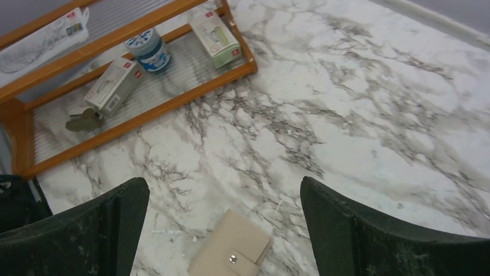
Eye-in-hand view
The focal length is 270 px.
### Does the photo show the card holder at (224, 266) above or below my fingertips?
below

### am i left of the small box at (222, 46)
nope

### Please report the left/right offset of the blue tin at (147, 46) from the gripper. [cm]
left 14.7 cm

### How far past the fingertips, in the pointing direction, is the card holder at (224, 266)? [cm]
~2.5 cm

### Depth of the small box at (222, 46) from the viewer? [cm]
~46.7 cm

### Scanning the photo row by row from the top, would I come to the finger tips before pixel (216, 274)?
yep

